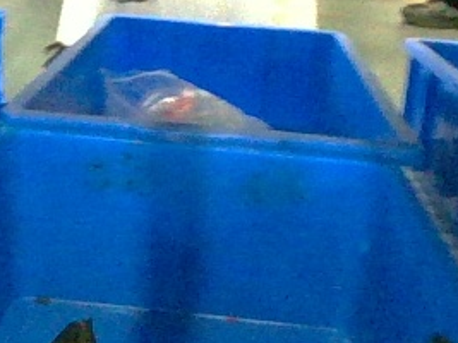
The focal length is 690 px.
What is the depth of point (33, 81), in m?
0.645
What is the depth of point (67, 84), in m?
0.719
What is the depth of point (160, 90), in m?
0.813
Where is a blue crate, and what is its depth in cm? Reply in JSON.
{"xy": [299, 79], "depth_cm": 93.4}
